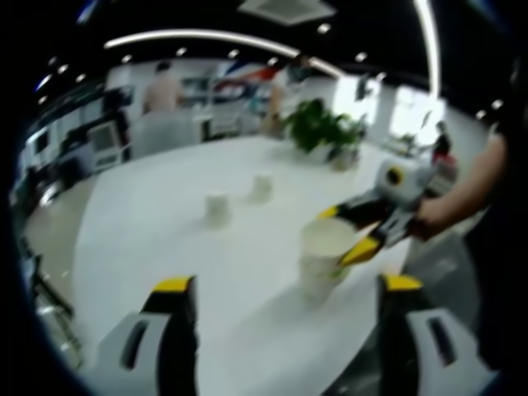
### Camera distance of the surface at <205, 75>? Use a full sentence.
The depth at the surface at <205, 75> is 367 cm.

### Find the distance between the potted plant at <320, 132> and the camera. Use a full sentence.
By my estimate, the potted plant at <320, 132> is 74 cm from the camera.

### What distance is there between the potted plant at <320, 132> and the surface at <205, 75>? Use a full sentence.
The segment joining the potted plant at <320, 132> and the surface at <205, 75> has a length of 501 cm.

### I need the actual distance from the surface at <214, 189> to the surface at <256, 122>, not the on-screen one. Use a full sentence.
Measured point to point, the surface at <214, 189> and the surface at <256, 122> are 249 cm apart.

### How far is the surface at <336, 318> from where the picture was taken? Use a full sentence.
The surface at <336, 318> is at a depth of 24 cm.

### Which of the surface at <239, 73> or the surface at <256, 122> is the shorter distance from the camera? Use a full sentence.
Of the surface at <256, 122> and the surface at <239, 73>, the one nearer the lens is the surface at <256, 122>.

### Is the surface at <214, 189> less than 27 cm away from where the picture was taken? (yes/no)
No.

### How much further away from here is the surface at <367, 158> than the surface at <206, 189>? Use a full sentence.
Depth-wise, the surface at <367, 158> exceeds the surface at <206, 189> by 63 cm.

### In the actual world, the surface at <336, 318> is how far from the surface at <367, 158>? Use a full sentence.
Measured in 3D, the distance from the surface at <336, 318> to the surface at <367, 158> is 119 cm.

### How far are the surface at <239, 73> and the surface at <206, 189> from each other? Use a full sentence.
The distance separating the surface at <239, 73> and the surface at <206, 189> is roughly 557 cm.

